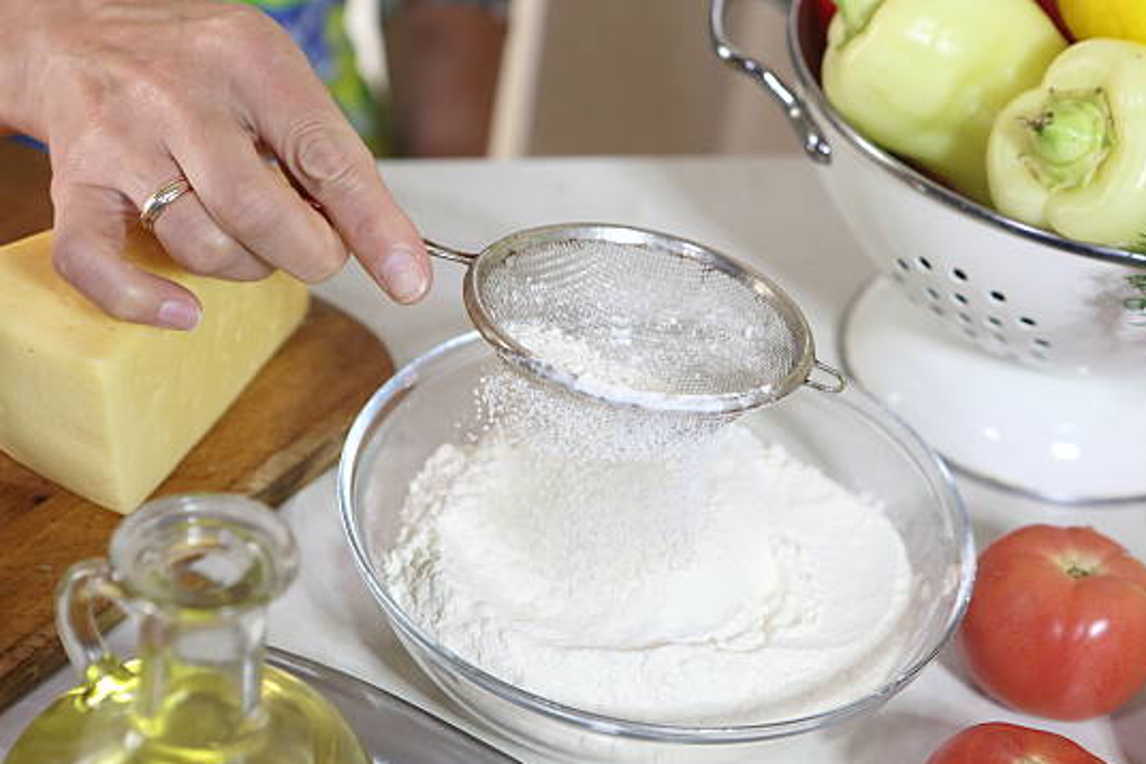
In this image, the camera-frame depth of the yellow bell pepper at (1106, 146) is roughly 78.5 cm.
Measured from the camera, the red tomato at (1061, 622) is 77.2 cm away.
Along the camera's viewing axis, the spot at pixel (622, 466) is 78.7 cm out.
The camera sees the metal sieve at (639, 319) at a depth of 83.4 cm.
